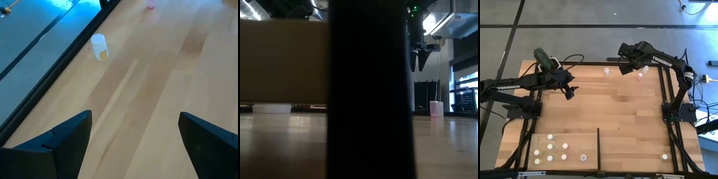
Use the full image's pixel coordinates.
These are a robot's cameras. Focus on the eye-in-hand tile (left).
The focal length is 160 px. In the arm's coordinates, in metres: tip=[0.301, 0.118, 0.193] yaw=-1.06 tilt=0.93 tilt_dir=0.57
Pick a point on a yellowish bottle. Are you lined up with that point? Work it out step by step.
Yellowish bottle: pixel (99, 47)
Going straight down, the gripper lands at: (136, 166)
Error right in the picture ≈ -0.073 m
Error up in the picture ≈ 0.243 m
Picture right, in the arm's axes = (cos(yaw), sin(yaw)) = (cos(-1.06), sin(-1.06)) = (0.489, -0.872)
Picture up, in the arm's axes = (-sin(yaw), cos(yaw)) = (0.872, 0.489)
Move = error right × picture right + error up × picture up = -0.073 × (0.489, -0.872) + 0.243 × (0.872, 0.489) = (0.176, 0.182) m
New position = tip + move = (0.301, 0.118) + (0.176, 0.182) = (0.477, 0.300) m
Distance to move = √(0.176² + 0.182²) = 0.253 m
Lined up (within 0.02 m)? 0.253 ≥ 0.02, so no
